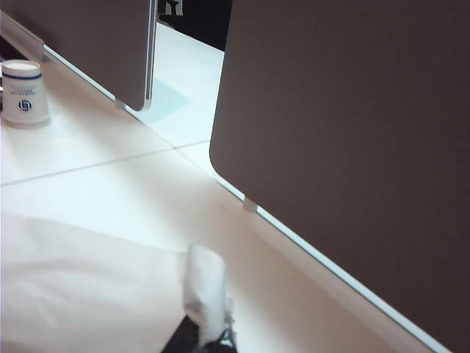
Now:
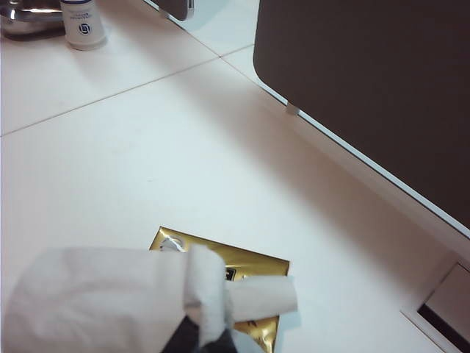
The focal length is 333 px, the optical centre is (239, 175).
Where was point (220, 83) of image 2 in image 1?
[172, 173]
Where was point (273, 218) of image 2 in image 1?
hidden
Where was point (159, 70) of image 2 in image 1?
[106, 155]
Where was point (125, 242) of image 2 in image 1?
out of view
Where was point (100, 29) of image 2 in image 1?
[44, 109]
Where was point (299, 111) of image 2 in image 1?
[257, 208]
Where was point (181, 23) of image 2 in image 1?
[136, 113]
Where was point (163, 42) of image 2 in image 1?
[114, 129]
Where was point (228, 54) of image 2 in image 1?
[183, 146]
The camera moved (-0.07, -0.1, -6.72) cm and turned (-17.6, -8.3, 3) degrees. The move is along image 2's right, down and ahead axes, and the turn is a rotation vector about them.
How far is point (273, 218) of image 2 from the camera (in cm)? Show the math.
Match in image 1: hidden, so can't triangulate
Estimated depth ≈ 41.6 cm
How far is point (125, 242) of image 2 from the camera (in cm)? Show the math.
Match in image 1: out of view, so can't triangulate
Estimated depth ≈ 37.8 cm
